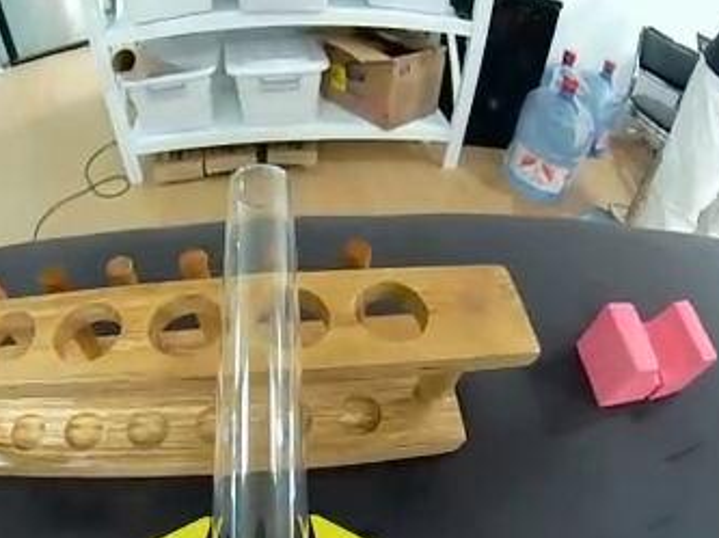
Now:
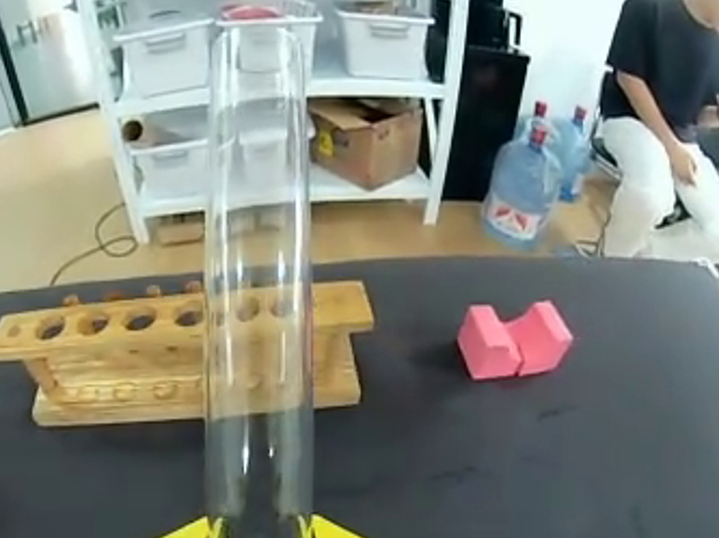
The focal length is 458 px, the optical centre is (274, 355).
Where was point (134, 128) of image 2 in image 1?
[127, 58]
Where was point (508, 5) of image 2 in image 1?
out of view
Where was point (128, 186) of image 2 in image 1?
[120, 122]
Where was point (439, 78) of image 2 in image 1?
[466, 14]
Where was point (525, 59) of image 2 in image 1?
[557, 5]
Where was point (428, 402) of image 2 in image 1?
[547, 445]
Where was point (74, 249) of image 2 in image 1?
[62, 191]
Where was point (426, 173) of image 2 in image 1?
[447, 116]
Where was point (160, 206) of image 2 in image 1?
[155, 142]
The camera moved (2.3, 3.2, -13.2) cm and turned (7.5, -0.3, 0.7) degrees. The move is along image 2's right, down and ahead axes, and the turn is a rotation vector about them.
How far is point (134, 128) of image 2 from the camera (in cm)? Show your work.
Same point in image 1: (127, 58)
Lens distortion: too large to triangulate
Depth ≈ 129.6 cm
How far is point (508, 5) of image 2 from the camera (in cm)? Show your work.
Same point in image 1: out of view, so can't triangulate
Depth ≈ 127.0 cm
